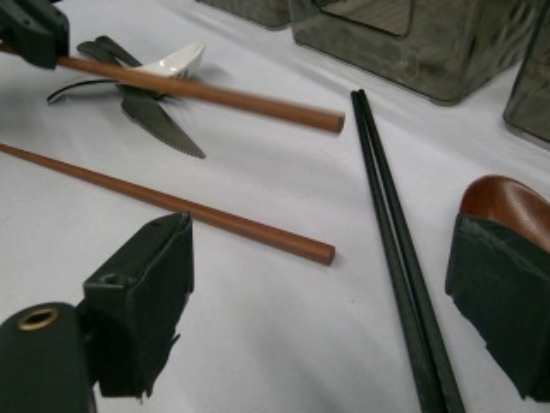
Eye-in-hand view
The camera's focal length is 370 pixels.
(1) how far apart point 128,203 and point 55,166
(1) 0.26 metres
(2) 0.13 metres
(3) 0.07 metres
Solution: (3)
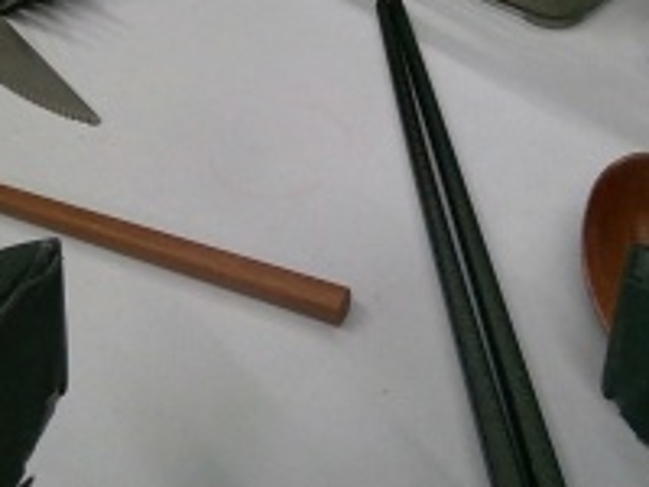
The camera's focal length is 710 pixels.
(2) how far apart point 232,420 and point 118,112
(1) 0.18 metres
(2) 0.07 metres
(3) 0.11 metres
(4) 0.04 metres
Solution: (3)
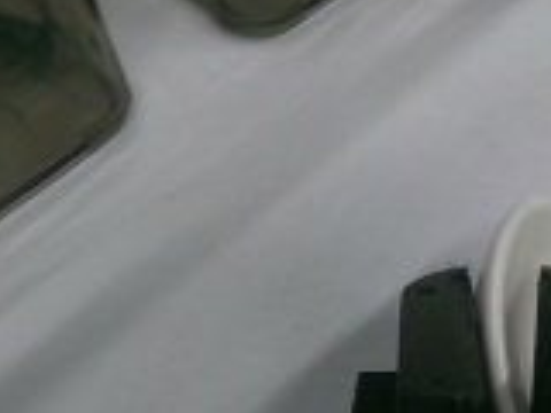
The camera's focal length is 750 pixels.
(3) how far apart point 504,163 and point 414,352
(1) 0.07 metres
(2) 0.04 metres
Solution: (1)
